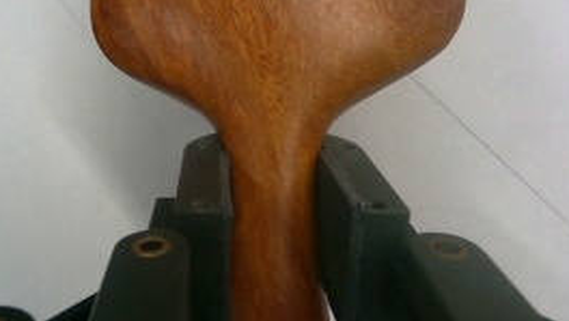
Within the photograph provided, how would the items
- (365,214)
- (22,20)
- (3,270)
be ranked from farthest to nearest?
(22,20), (3,270), (365,214)

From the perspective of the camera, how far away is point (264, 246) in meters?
0.09

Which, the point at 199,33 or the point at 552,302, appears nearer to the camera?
the point at 199,33

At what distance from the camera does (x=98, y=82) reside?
0.19 m

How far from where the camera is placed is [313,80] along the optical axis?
0.09m

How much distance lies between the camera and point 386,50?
0.297 feet

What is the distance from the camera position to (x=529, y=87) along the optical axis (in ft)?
0.64

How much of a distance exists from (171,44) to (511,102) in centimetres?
15.2

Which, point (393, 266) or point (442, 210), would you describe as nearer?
point (393, 266)

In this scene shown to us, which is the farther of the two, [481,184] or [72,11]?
[72,11]

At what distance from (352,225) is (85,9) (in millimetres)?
182

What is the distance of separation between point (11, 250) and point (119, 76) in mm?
82

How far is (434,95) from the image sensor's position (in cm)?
19.2

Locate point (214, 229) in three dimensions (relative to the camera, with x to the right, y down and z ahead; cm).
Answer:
(-1.1, 1.0, 7.0)

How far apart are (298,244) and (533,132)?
138 millimetres

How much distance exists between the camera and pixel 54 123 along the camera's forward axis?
0.18m

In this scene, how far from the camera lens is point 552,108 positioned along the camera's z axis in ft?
0.63

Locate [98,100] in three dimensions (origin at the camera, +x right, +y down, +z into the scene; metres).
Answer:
(-0.078, -0.025, 0.188)

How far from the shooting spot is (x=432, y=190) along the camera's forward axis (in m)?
0.18

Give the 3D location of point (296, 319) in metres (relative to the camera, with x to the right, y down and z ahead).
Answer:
(0.002, 0.028, 0.084)

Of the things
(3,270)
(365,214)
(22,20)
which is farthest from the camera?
(22,20)

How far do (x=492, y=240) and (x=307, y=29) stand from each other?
122 mm
